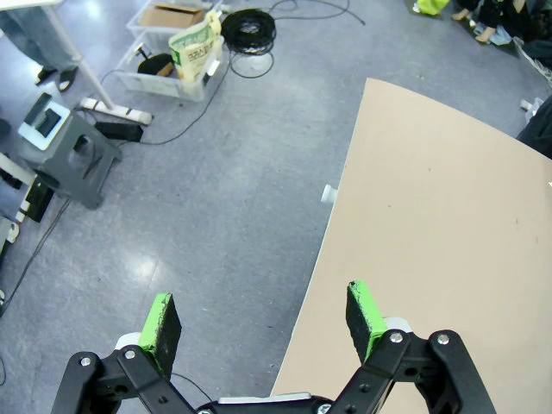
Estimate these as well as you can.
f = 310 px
1. In this picture, how far from the camera is the surface at (358, 304), in meters?
0.12 m.
2. Is the distance from the camera to the surface at (490, 103) greater than the distance to the surface at (464, 126)?
Yes.
3. Range to the surface at (222, 291), in meters?
1.32 m.
4. I'd like to know the distance between the surface at (356, 74) and the surface at (490, 103). Answer in meters.
0.93 m.
5. Find the real distance, not the image one, between the surface at (31, 90) and the surface at (358, 304). Answer in meters.
2.64 m.
6. The surface at (304, 156) and the surface at (464, 126): distance, in meters?
1.05 m.
7. Tell me the distance from the viewpoint to the surface at (356, 74). Answer in meters.
1.63 m.
